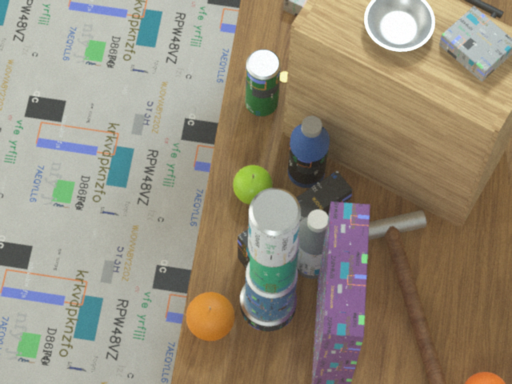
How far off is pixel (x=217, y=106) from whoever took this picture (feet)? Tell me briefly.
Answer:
The depth of pixel (x=217, y=106) is 10.8 feet.
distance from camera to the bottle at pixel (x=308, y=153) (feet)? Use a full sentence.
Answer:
In camera coordinates, the bottle at pixel (x=308, y=153) has a depth of 7.2 feet.
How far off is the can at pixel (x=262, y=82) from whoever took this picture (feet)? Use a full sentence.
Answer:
Looking through the camera, the can at pixel (x=262, y=82) is about 7.3 feet away.
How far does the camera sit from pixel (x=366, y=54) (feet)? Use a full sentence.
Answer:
In this image, the depth of pixel (x=366, y=54) is roughly 6.6 feet.
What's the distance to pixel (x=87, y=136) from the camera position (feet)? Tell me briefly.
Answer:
In camera coordinates, pixel (x=87, y=136) has a depth of 10.6 feet.
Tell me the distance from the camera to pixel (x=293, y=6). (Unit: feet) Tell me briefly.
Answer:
The depth at pixel (x=293, y=6) is 7.9 feet.
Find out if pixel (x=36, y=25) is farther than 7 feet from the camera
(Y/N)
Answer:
Y
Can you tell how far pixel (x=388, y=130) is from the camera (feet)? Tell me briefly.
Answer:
The distance between the lens and pixel (x=388, y=130) is 7.0 feet.
